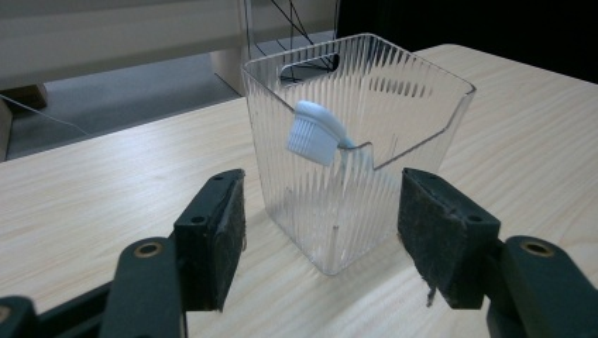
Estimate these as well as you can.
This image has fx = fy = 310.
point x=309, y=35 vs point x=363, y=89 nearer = point x=363, y=89
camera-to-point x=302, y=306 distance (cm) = 18
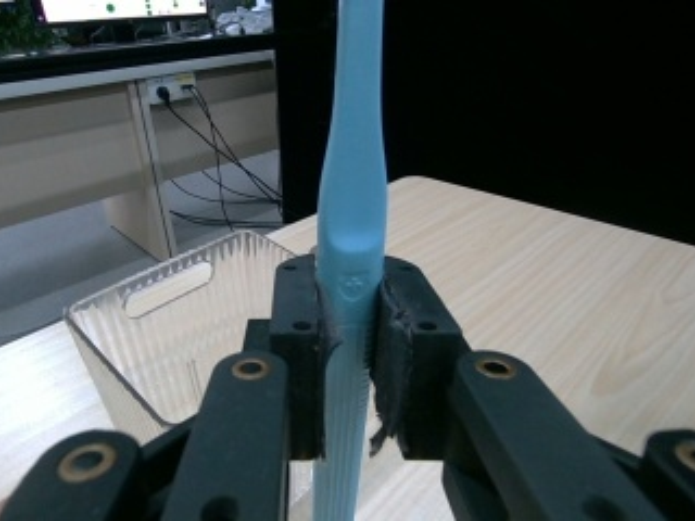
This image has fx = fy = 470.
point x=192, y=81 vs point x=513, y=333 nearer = point x=513, y=333
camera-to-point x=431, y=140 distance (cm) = 125
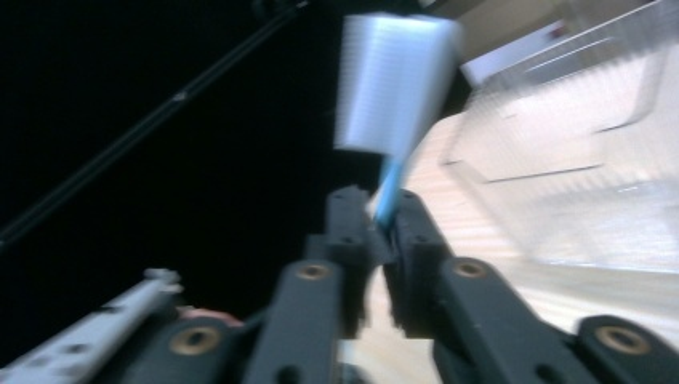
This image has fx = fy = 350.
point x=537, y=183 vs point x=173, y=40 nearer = point x=537, y=183
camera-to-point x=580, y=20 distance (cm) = 130
